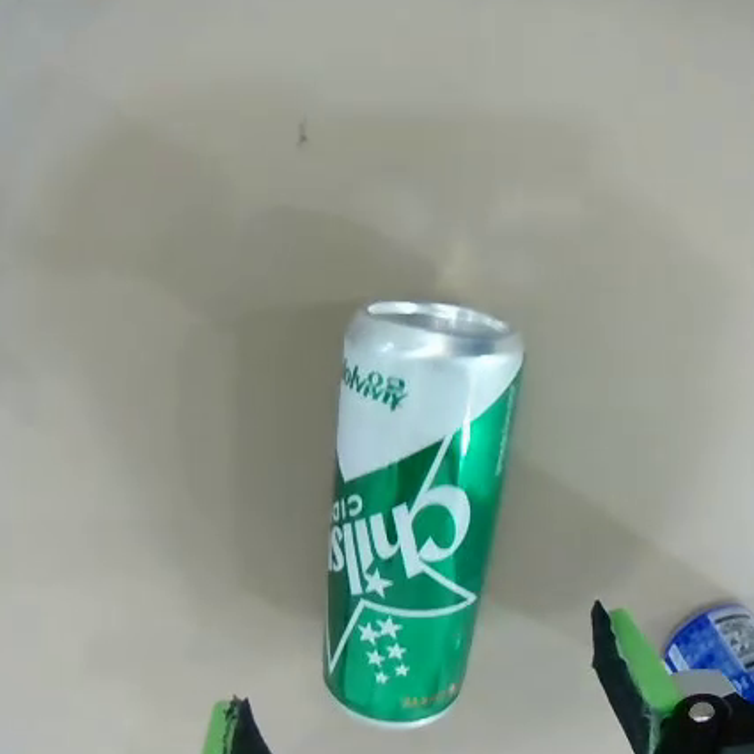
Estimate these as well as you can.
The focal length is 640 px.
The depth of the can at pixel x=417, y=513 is 0.177 meters.
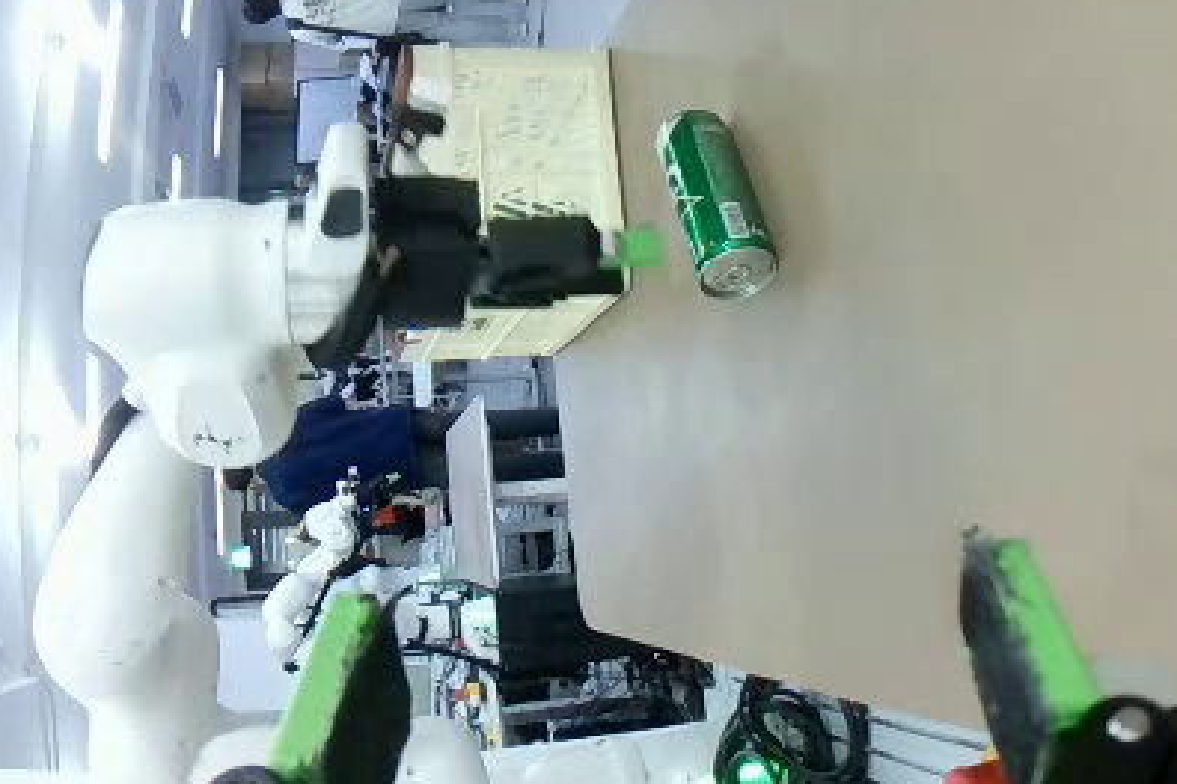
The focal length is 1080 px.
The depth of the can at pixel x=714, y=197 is 0.671 meters.
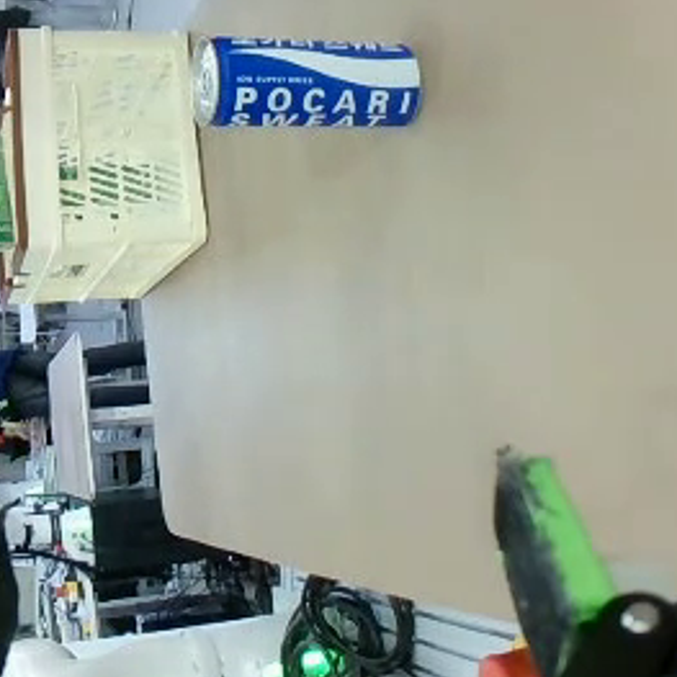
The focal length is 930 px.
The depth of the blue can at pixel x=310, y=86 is 0.514 meters.
